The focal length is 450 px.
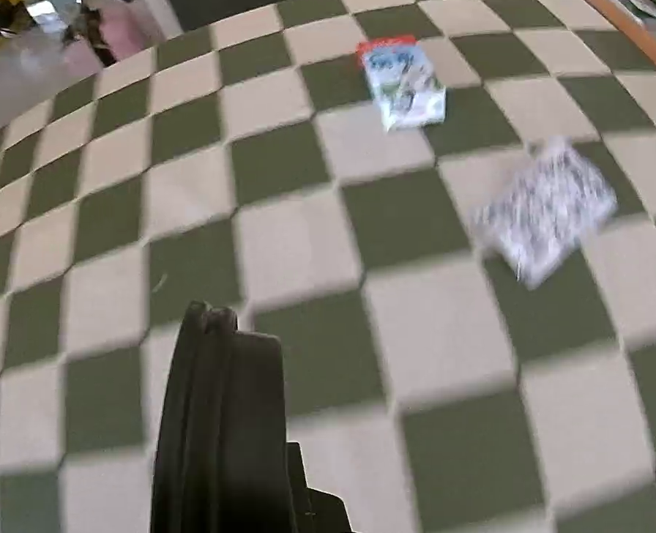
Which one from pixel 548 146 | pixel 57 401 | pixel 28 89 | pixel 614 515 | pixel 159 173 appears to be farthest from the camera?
pixel 28 89

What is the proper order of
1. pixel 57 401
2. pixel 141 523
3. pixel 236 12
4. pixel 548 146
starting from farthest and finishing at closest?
1. pixel 236 12
2. pixel 548 146
3. pixel 57 401
4. pixel 141 523

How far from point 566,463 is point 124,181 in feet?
1.276

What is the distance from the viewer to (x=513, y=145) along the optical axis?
0.315 m

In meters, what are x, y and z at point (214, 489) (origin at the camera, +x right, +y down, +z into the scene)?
(-0.017, 0.034, 0.061)

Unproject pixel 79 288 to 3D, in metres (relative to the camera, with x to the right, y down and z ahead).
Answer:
(-0.191, 0.012, 0.311)

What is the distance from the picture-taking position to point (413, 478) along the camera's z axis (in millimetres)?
215

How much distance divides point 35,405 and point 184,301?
141mm

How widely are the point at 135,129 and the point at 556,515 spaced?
1.493ft

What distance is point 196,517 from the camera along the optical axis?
0.058m

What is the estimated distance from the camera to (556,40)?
1.247 ft

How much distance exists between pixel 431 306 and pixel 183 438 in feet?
0.700

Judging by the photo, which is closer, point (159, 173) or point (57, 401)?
point (57, 401)

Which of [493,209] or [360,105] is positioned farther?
[360,105]

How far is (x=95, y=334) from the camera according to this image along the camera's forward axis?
28.8 cm

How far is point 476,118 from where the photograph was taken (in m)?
0.332

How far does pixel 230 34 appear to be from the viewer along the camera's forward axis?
455 millimetres

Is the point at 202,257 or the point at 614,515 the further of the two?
the point at 202,257

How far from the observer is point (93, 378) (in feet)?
0.890

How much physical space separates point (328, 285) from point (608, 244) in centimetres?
19.5

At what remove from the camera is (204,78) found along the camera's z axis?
416 millimetres

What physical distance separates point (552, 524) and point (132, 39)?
1.414m

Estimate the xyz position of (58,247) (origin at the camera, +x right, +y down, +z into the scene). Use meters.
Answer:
(-0.229, -0.023, 0.338)
